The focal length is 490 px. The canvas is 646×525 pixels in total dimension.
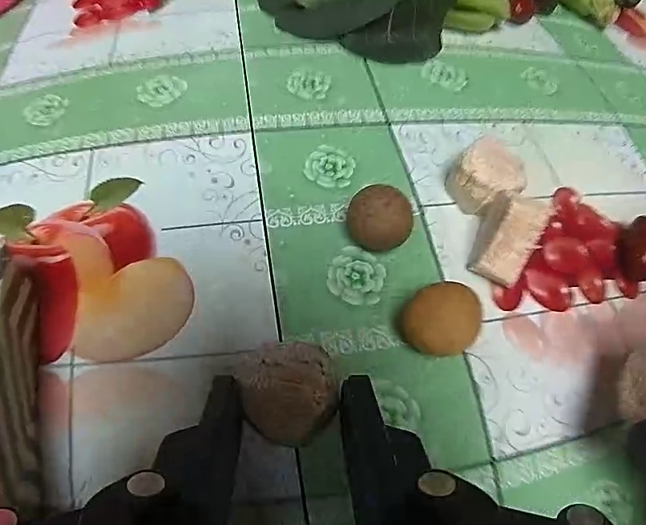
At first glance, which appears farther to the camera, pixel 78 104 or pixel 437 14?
pixel 437 14

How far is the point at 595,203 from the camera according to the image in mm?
193

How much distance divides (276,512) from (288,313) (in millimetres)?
62

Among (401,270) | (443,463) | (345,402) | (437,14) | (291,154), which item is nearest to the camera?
(345,402)

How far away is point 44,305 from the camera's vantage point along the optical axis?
15.0cm

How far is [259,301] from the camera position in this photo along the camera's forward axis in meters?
0.158

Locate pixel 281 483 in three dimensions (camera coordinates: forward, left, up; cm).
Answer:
(12.9, 1.1, -6.2)

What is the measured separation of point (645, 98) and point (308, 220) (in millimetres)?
234

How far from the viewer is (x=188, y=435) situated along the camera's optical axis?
0.094 meters

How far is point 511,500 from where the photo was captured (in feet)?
0.424

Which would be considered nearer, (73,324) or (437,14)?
(73,324)

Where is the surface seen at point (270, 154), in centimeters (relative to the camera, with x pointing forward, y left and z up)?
(19.1, 2.0, 4.3)

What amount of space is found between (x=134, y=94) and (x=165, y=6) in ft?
0.278

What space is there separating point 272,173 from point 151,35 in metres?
0.123

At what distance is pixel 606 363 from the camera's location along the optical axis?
0.508ft

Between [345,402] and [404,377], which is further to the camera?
[404,377]

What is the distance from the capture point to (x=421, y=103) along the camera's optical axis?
0.215 meters

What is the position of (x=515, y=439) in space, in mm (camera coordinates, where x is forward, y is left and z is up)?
(139, -61, -55)

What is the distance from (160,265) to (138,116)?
0.259ft

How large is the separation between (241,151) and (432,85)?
100 mm

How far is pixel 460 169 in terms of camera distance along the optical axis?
0.176 metres

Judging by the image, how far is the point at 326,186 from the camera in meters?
0.185

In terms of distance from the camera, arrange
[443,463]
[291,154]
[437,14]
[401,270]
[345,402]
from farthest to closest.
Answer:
[437,14], [291,154], [401,270], [443,463], [345,402]
